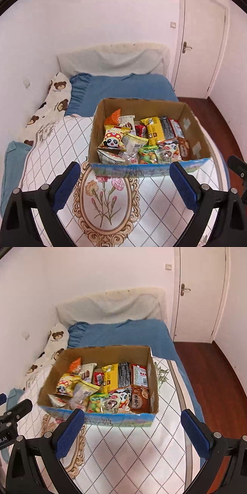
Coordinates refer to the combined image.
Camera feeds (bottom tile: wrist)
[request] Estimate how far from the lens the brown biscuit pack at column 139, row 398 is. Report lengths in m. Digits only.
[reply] 0.354
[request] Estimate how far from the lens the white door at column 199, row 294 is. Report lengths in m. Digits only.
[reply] 1.154
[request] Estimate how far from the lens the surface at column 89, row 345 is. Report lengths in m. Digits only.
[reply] 1.233
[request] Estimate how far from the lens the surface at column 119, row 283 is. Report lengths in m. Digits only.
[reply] 1.195
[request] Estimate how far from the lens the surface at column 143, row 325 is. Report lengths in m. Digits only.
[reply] 1.383
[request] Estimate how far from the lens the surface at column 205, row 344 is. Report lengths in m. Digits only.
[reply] 1.760
